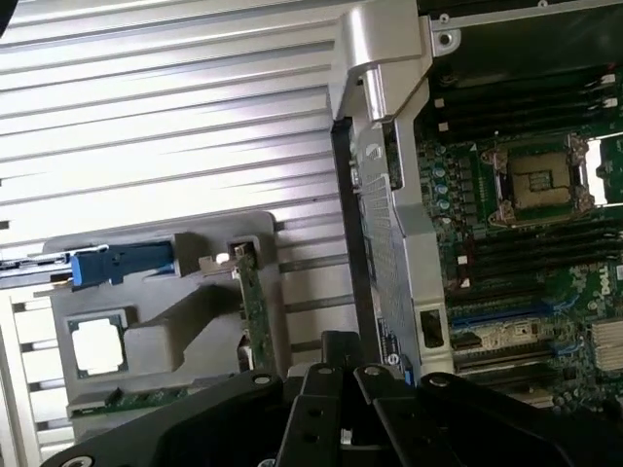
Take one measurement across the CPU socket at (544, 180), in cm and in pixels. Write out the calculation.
Physical size ≈ 8.1 cm
Edges: (496, 186), (587, 176)
Apparent size = √((587 − 496)² + (186 − 176)²) = 92 px
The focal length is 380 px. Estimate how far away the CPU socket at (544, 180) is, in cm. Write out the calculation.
Distance from the camera = focal length × physical size / apparent size = 380 × 8.1 / 92 = 33.5 cm
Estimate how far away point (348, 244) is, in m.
0.350
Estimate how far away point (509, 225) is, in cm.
34.2
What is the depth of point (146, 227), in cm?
36.5
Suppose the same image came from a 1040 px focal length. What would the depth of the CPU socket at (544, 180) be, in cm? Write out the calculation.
Distance from the camera = focal length × physical size / apparent size = 1040 × 8.1 / 92 = 91.6 cm
